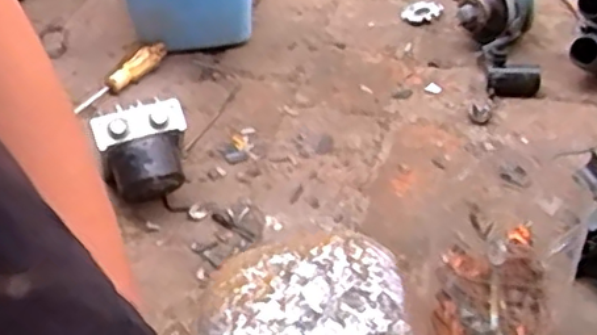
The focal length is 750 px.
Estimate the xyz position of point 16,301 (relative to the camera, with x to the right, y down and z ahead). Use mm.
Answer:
(-85, 41, 227)

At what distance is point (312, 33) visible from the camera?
1006 millimetres

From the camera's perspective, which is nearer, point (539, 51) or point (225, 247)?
point (225, 247)

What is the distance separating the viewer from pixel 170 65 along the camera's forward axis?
37.19 inches

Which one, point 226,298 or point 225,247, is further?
point 225,247

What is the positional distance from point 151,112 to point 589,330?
0.435 m

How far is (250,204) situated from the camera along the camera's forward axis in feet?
2.480

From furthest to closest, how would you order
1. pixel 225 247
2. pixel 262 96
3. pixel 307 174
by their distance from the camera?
pixel 262 96 > pixel 307 174 > pixel 225 247

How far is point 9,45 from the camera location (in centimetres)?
29.6

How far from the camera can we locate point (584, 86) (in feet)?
2.864

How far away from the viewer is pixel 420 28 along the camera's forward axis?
99.1 centimetres

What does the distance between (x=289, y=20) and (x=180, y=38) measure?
173 millimetres

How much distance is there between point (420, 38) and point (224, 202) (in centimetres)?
38.1

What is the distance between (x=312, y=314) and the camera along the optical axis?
14.3 cm

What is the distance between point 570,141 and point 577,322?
23.4cm

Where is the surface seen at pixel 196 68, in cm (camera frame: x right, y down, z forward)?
(-13.0, -12.6, 94.6)

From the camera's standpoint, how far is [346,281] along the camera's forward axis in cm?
14.6

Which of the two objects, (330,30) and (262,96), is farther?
(330,30)

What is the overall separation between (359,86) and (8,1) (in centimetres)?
63.5

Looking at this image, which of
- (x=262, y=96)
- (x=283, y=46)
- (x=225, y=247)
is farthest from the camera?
(x=283, y=46)

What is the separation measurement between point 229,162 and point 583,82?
1.389 ft

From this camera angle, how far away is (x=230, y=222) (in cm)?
74.0

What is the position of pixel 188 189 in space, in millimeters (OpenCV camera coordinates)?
(-115, 23, 781)
